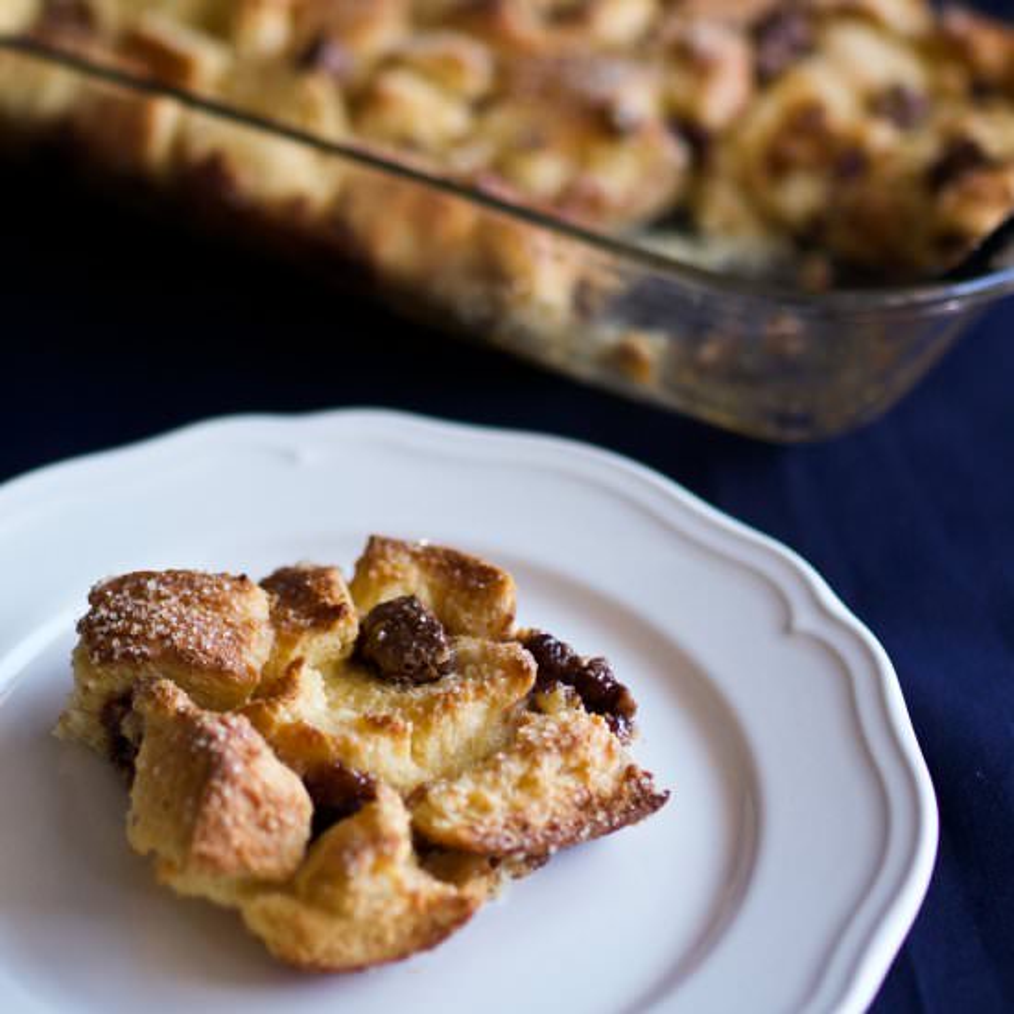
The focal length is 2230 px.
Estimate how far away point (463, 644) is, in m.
0.430
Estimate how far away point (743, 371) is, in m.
0.549
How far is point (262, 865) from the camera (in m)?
0.378
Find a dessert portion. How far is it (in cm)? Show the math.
Location: (351, 742)
Opposite edges: (69, 708), (666, 797)
Size in the image = √((666 - 69)² + (797 - 708)²) = 604 px
Physical size ≈ 11.0 cm
Distance from the camera = focal length × physical size / size in the image = 2230 × 11.0 / 604 = 40.6 cm
